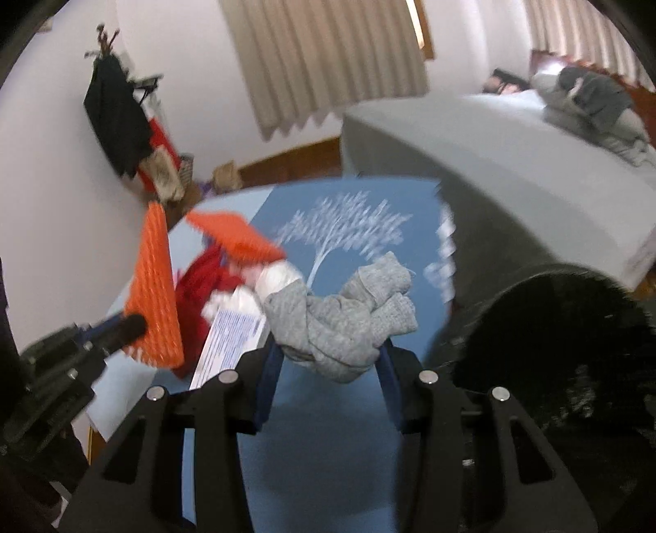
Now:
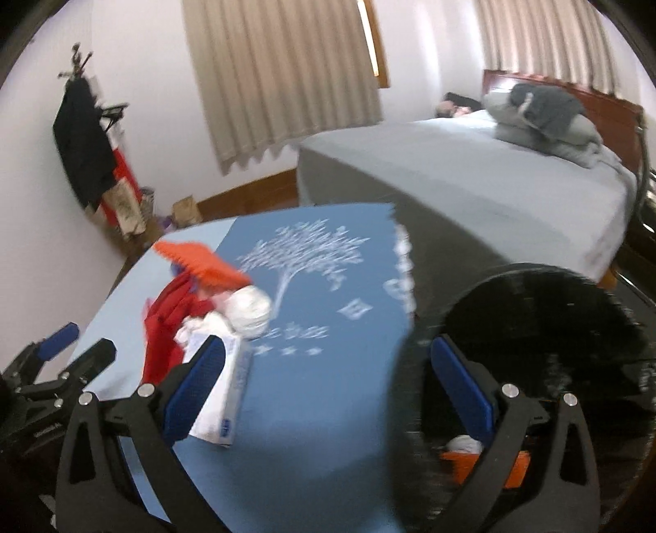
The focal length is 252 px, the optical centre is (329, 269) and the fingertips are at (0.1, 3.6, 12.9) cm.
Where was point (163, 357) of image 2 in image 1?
[189, 334]
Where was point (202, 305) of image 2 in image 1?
[231, 280]
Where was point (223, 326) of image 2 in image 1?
[251, 302]
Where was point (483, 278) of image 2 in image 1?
[526, 275]
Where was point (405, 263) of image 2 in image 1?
[448, 246]
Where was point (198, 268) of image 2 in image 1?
[229, 241]
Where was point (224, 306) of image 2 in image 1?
[254, 281]
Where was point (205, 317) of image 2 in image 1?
[234, 293]
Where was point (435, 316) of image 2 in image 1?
[473, 313]
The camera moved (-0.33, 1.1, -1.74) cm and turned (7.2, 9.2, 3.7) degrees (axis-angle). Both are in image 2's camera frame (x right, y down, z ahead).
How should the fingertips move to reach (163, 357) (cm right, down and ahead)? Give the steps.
In image 1: (189, 334)
Lens distortion: too large to triangulate
Depth by eye ≈ 20.9 cm
Right of the camera ≈ -17.4 cm
Down from the camera ≈ 9.3 cm
From the fingertips = (right, down, depth) − fingertips = (-17.4, 9.3, 20.9) − (0.1, 3.6, 12.9) = (-17.5, 5.7, 8.0) cm
Between the fingers? no
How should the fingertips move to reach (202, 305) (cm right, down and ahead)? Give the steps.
In image 1: (231, 280)
Lens distortion: too large to triangulate
Depth by eye ≈ 25.3 cm
Right of the camera ≈ -14.2 cm
Down from the camera ≈ 4.1 cm
From the fingertips = (right, down, depth) − fingertips = (-14.2, 4.1, 25.3) − (0.1, 3.6, 12.9) = (-14.3, 0.5, 12.4) cm
Between the fingers? no
